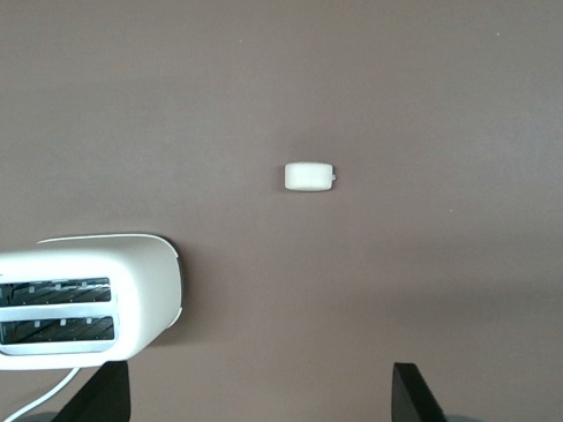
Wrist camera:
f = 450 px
How far away from the viewer does the surface at (72,322) sit?
about 0.506 m

What's the z-distance of the surface at (58,228) from the camera?
about 0.627 m

What distance separates the surface at (456,147) from the surface at (179,326)?
about 0.452 m

